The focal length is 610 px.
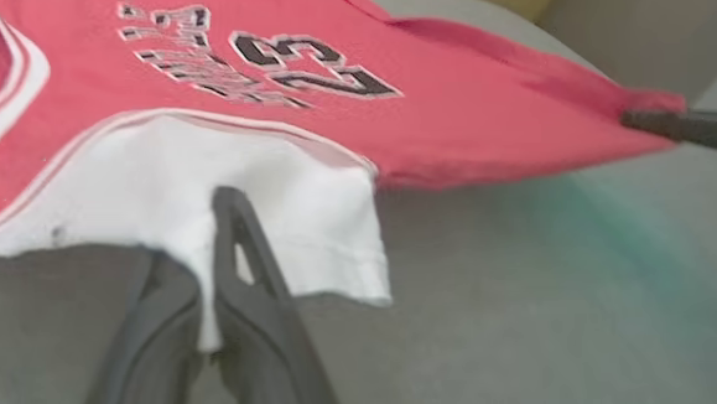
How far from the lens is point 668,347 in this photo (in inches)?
14.59

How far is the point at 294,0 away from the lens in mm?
445

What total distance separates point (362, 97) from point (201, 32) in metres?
0.104

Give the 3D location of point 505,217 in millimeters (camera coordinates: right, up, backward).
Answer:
(80, -8, -374)

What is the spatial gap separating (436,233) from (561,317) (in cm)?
7.3

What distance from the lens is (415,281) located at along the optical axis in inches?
11.77

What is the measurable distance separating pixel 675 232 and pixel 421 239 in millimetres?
233

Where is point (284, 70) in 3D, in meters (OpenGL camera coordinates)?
(-0.043, 0.077, -0.352)

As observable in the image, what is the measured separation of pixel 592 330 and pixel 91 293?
0.253m

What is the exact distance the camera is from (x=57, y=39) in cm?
27.1

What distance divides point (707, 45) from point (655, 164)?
1.844ft

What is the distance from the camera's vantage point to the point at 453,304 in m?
0.302

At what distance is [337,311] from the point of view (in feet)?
0.858

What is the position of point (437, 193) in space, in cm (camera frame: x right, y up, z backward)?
(4.2, 0.5, -35.7)

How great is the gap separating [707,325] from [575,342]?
0.404 ft

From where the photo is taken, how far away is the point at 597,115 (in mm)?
429

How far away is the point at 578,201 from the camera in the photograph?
0.431m

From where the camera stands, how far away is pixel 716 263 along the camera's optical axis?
46.9 centimetres
